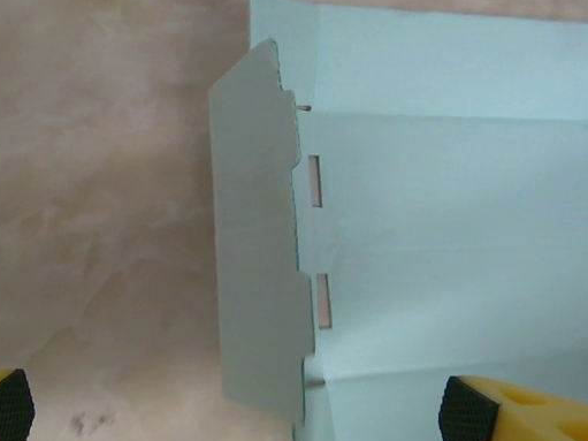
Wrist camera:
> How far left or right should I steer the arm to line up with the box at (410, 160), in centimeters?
7.0 centimeters to the right.
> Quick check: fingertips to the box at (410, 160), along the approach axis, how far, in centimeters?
10.7 centimeters.
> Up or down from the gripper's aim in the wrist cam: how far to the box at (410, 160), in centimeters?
1.8 centimeters up.
